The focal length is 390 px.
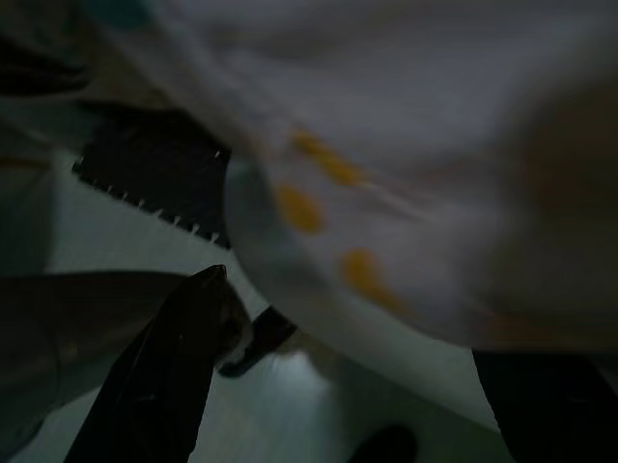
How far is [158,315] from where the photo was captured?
0.284ft

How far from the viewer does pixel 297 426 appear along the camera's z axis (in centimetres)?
65.0

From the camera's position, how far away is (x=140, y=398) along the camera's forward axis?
0.069 metres

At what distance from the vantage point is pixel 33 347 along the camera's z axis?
23.0 cm

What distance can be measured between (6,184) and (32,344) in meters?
0.847

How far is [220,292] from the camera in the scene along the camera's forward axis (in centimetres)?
11.1

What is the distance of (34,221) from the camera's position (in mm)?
874

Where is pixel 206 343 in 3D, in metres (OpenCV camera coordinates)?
(-0.026, 0.030, 0.099)

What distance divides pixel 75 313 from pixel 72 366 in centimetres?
3.4

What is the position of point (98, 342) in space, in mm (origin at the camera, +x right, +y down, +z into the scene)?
(-146, 80, 269)

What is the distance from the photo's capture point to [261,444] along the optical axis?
658 millimetres

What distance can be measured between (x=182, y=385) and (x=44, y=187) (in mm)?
984

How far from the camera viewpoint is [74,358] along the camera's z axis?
25.5 centimetres

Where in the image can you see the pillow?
(405, 193)
